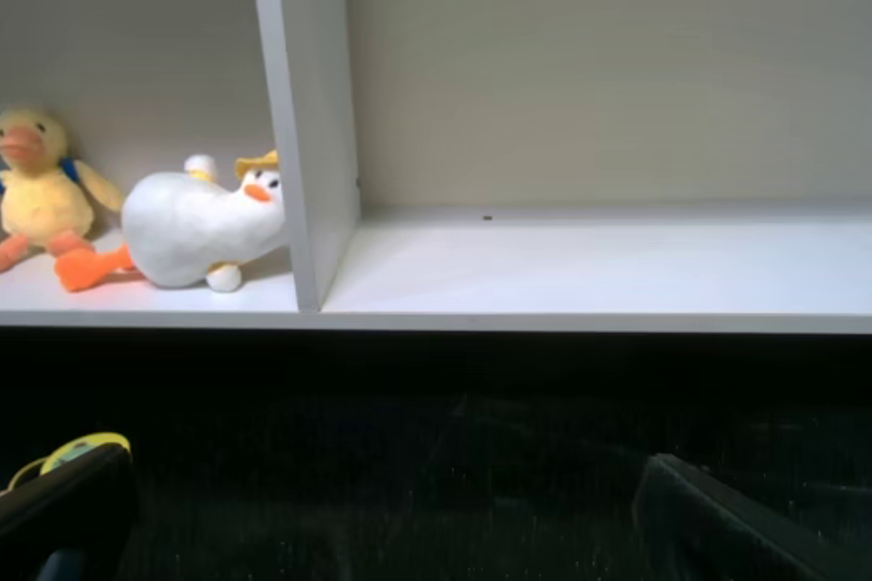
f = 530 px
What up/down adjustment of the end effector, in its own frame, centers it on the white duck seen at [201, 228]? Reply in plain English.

For the arm to point straight at the white duck seen at [201, 228], its up/down shift in the gripper's own frame is 0.046 metres down.

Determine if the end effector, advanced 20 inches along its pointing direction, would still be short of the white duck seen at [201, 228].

Nope

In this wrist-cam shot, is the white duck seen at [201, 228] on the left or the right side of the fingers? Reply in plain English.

The side of the gripper that the white duck seen at [201, 228] is on is the left.

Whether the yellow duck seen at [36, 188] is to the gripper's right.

Nope

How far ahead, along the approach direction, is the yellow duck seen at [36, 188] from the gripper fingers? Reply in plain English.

The axial distance from the jaws to the yellow duck seen at [36, 188] is 0.322 metres.

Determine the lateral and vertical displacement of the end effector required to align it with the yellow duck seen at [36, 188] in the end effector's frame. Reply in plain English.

The in-plane displacement from the gripper axis to the yellow duck seen at [36, 188] amounts to 0.279 metres to the left and 0.046 metres down.

